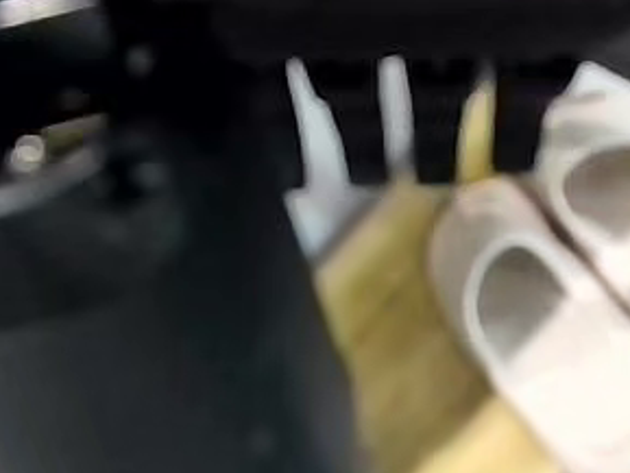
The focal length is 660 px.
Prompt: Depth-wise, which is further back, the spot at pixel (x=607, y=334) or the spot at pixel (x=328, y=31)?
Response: spot at pixel (x=607, y=334)

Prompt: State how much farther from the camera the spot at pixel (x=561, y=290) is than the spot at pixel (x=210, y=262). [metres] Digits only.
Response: 0.346

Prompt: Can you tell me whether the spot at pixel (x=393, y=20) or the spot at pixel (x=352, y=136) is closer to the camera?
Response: spot at pixel (x=393, y=20)

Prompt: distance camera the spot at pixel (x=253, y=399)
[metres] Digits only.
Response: 0.070

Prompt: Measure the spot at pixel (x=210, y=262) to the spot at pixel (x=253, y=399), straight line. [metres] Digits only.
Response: 0.015

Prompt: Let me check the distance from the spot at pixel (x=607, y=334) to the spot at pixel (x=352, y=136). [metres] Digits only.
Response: 0.291

